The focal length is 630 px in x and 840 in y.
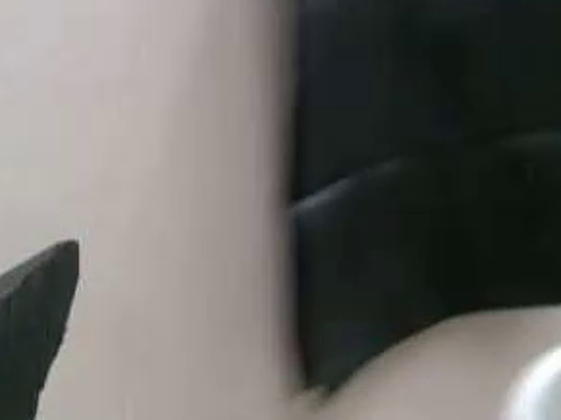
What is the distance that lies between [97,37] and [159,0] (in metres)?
0.045

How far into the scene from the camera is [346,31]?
41.4cm

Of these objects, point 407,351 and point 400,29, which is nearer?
point 400,29

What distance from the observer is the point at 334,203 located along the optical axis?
0.426 meters

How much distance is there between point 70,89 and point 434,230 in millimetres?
274

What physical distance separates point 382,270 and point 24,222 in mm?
252

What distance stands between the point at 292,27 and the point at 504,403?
1.186 ft

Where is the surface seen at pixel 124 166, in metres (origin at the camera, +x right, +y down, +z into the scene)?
(-0.106, -0.022, 0.429)

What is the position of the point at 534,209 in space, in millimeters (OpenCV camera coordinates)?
(210, 0, 520)

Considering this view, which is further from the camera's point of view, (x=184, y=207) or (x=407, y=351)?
(x=407, y=351)

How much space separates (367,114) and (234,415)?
20.3 cm

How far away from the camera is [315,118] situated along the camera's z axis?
0.409m

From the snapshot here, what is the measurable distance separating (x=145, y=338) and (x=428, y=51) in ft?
0.837

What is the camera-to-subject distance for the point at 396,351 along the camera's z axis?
0.536m

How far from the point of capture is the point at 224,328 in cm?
47.4

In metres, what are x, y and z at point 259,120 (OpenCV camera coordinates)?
(-0.015, -0.048, 0.461)

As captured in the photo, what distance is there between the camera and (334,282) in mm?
435

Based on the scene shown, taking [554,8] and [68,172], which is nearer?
[68,172]

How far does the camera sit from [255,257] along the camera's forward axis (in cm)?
47.5

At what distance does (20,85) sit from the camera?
15.69 inches

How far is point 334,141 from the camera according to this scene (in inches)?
16.51
